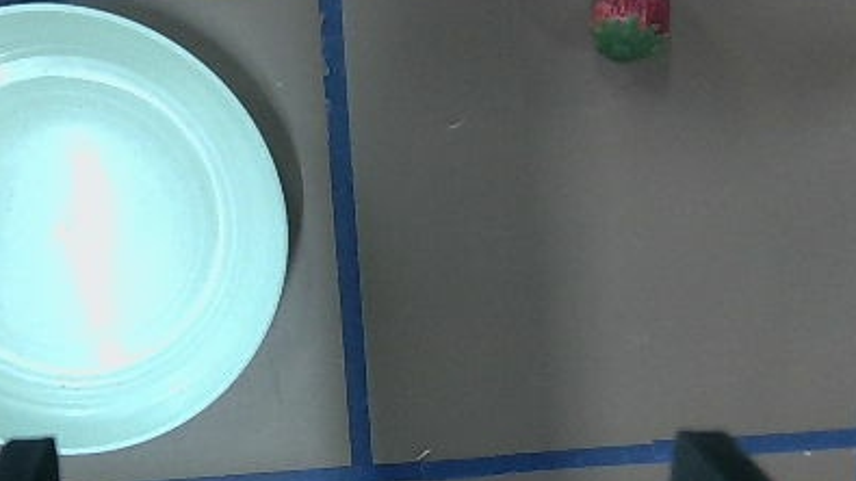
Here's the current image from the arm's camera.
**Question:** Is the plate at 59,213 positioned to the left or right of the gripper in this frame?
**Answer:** left

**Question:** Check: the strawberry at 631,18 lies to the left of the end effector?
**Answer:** no

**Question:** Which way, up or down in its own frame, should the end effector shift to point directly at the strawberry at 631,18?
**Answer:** up

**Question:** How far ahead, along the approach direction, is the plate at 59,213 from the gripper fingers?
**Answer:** 28.8 centimetres

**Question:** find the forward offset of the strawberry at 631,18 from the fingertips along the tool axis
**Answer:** 26.9 centimetres

